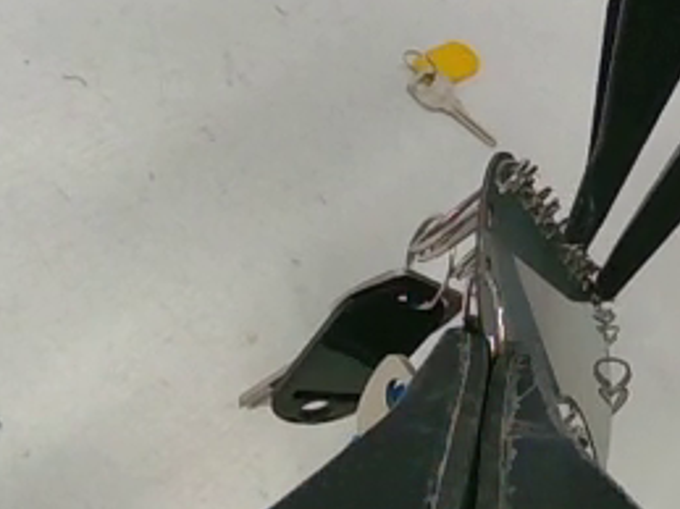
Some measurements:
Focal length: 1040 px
When the point at (353,124) and the point at (40,331) are compared by distance to the camera, the closer is the point at (40,331).
Measured from the camera, the point at (74,61) is 44.0 cm away.
Between the point at (253,261) and the point at (253,30), the greater distance from the camera belongs to the point at (253,30).
In this image, the depth of the point at (35,3) is roughly 45.0 cm.
The point at (641,423) sits 45.0 cm from the camera.
